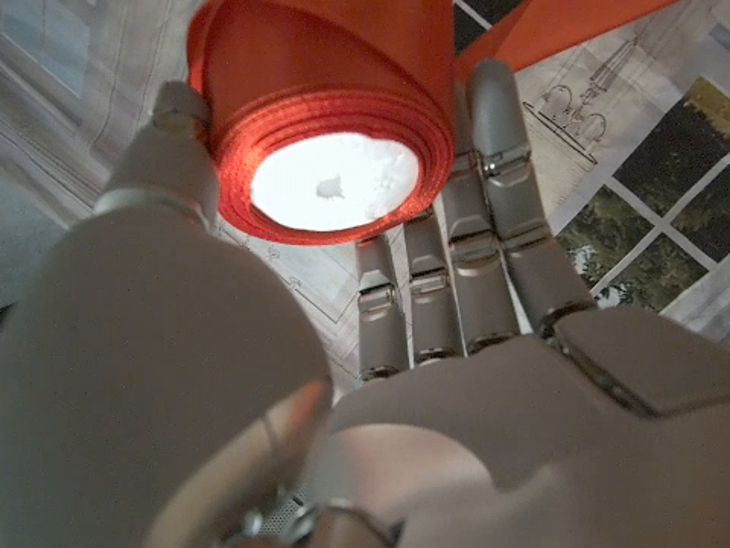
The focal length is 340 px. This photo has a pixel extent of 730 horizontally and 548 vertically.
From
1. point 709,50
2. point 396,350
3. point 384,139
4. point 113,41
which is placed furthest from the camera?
point 113,41

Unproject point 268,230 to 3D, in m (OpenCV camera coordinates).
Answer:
(-0.031, -0.013, 0.109)

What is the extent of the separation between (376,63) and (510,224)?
57 mm

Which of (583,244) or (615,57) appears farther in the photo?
(583,244)

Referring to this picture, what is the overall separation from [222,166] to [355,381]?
1.797 feet

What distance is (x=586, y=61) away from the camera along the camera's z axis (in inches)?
15.25

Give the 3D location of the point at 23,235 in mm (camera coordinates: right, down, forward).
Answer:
(-1063, -110, 1051)

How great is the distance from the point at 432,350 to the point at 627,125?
43.7cm

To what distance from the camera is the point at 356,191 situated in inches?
3.99

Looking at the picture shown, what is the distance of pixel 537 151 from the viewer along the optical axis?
0.42 metres

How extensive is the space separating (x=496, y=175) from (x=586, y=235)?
408mm

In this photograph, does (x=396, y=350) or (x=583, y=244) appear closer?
(x=396, y=350)

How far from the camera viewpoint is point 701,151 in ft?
1.28

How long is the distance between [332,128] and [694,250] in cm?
52.8

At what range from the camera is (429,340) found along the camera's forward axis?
0.11m

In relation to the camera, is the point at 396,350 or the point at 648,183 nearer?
the point at 396,350

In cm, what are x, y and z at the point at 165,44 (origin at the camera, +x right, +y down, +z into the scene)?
(-29.6, -31.1, 50.7)

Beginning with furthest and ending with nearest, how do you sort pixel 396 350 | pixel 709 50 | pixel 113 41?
pixel 113 41 > pixel 709 50 > pixel 396 350

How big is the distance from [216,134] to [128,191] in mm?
26

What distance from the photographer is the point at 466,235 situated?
10.8 centimetres

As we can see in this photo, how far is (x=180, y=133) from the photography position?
80mm

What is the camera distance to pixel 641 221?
16.44 inches

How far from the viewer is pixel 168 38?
50.3cm
